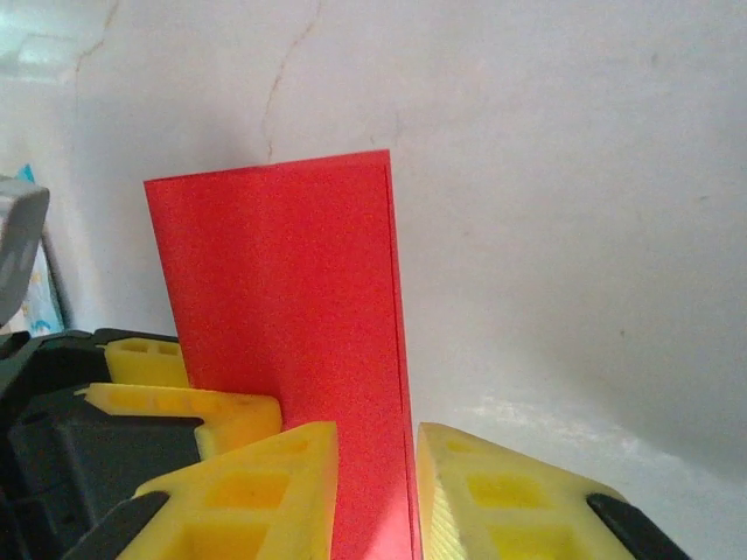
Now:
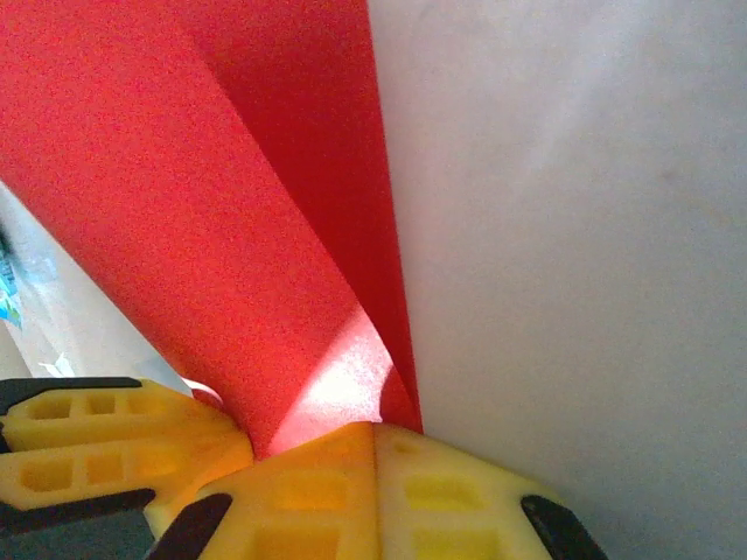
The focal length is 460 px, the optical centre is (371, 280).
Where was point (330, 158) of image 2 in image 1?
[336, 232]
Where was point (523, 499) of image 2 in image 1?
on the gripper
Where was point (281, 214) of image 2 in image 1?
[309, 264]
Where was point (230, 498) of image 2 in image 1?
on the gripper
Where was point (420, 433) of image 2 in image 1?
on the gripper
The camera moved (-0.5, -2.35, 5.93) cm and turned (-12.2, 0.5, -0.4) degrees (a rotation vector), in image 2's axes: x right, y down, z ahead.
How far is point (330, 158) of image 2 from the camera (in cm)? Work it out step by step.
In image 1: (336, 232)
Lens distortion: small
Without the rotation = (336, 232) rotated by (12.2, -0.5, 0.4) degrees = (331, 129)
Shift in y = 129 - 158 = -29 px
Pixels from centre = 129 - 280 = -151 px
Depth = (focal length * move down - pixels from centre * move ahead) / shift = (460 * (-2.35) - (-151) * 5.93) / (-29) = (-1081 - (-895.43)) / (-29) = -185.57 / (-29) = 6.4 cm
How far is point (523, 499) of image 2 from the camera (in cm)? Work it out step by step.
In image 1: it moves with the camera, so can't triangulate
Estimated depth ~ 6.3 cm
